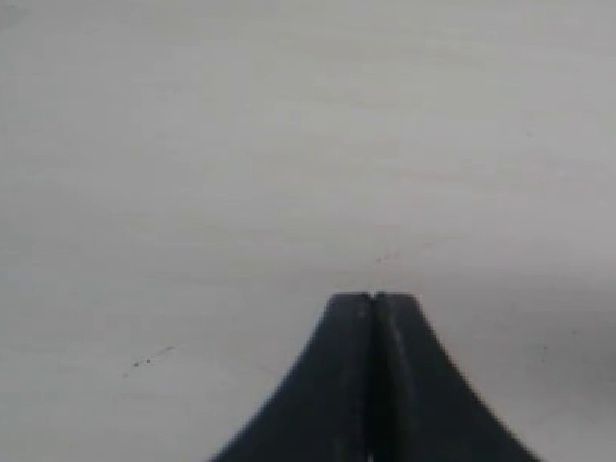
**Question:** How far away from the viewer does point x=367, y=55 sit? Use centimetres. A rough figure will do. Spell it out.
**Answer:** Fifty-four centimetres

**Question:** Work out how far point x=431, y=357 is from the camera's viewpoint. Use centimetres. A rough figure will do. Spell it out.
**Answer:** Ten centimetres

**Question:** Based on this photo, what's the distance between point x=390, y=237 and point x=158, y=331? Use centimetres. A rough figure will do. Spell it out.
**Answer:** Twelve centimetres

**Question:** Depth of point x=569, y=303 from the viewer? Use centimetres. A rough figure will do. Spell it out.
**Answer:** Thirty-six centimetres

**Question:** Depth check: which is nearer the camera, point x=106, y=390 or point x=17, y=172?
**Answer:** Point x=106, y=390

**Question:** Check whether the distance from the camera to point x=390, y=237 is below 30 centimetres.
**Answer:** No

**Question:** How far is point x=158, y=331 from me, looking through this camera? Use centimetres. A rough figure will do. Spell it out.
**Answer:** Thirty-five centimetres

